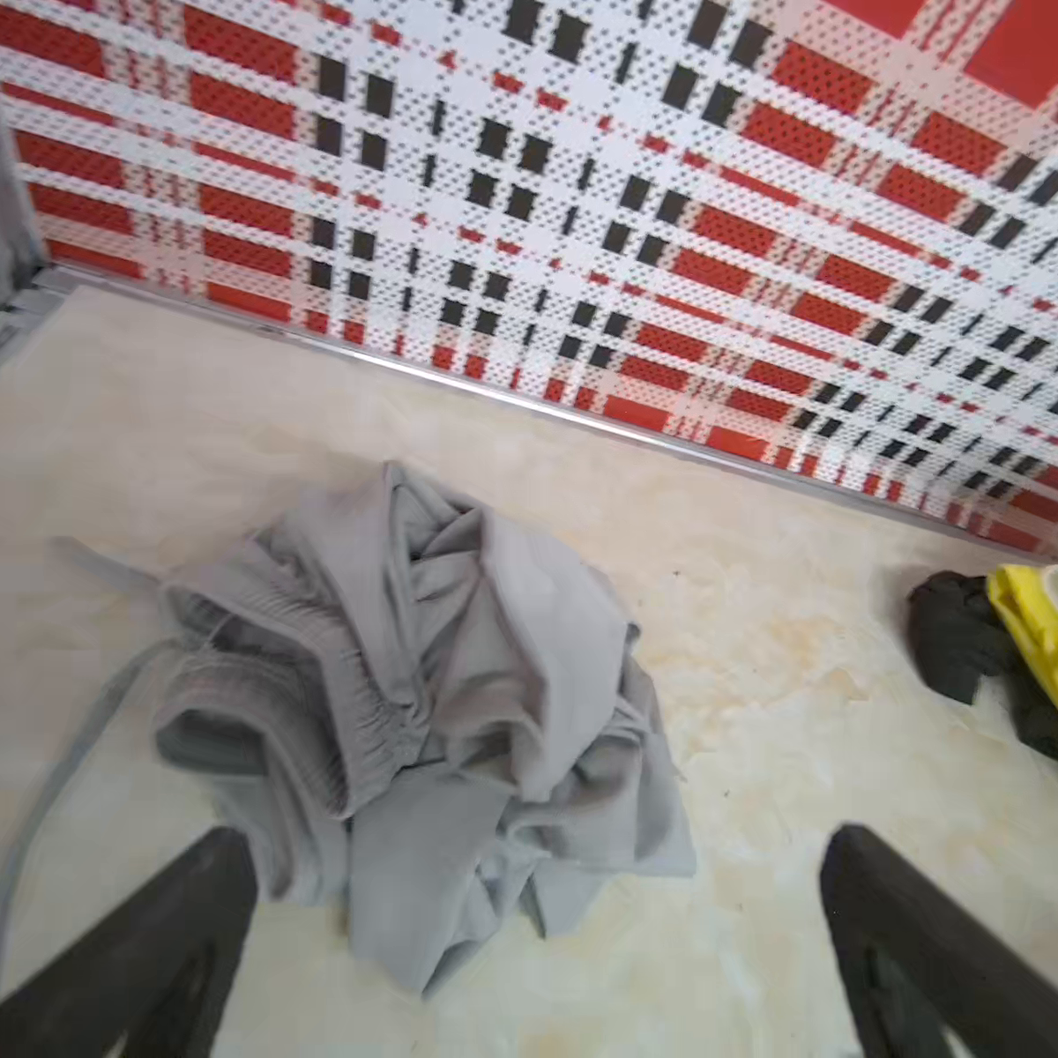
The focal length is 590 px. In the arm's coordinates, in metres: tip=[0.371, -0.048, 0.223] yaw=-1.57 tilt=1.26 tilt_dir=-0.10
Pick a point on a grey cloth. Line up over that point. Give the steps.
Grey cloth: at (409, 711)
Going straight down, the gripper lands at: (372, 1041)
Offset right in the picture: about -0.009 m, ignoring height (the point only appears right of the landing spot because of the viewpoint)
Offset up in the picture: about 0.096 m
Picture right, in the arm's axes = (cos(yaw), sin(yaw)) = (cos(-1.57), sin(-1.57)) = (0.001, -1.000)
Picture up, in the arm's axes = (-sin(yaw), cos(yaw)) = (1.000, 0.001)
Move = offset right * picture right + offset up * picture up = -0.009 * (0.001, -1.000) + 0.096 * (1.000, 0.001) = (0.096, 0.009) m
Target = tip + move = (0.371, -0.048) + (0.096, 0.009) = (0.467, -0.039) m
Length of the move = sqrt(0.096^2 + 0.009^2) = 0.096 m
Lined up already (within 0.02 m)? 0.096 >= 0.02, so no
